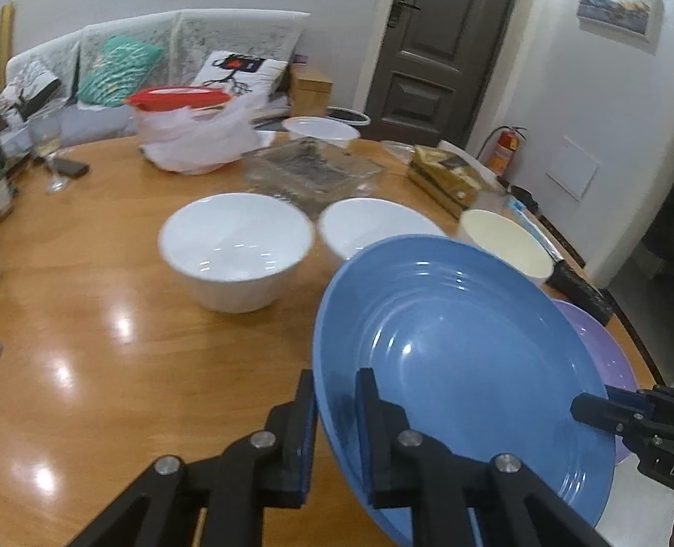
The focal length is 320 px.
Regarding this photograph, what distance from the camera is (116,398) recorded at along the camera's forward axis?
173 millimetres

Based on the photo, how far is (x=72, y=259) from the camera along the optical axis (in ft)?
0.841

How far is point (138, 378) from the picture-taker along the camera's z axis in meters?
0.189

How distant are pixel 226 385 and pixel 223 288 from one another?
0.224 feet

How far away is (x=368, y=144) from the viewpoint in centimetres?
64.6

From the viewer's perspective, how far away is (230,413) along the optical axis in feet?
0.623

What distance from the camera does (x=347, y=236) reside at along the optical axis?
307 mm

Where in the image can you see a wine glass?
(50,147)

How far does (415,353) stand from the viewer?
0.164m

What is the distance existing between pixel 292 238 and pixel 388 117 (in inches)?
80.71

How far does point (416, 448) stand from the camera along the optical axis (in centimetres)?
7.2

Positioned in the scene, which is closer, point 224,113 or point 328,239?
point 328,239

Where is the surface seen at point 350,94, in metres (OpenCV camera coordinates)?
(0.078, -1.047, 1.641)

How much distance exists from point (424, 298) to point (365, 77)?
5.935 ft

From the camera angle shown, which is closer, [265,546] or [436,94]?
[265,546]

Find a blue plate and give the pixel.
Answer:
[464,349]

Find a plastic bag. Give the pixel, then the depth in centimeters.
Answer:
[196, 138], 36.7 centimeters

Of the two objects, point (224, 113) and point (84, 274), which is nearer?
point (84, 274)

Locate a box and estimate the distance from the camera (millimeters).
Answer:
(450, 173), 451 millimeters

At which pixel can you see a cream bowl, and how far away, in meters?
(506,245), 0.360 meters

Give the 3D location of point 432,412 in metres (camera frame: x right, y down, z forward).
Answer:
(0.049, 0.070, 0.145)

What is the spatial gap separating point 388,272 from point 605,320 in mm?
398

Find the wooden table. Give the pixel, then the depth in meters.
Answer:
(82, 349), 0.190 meters
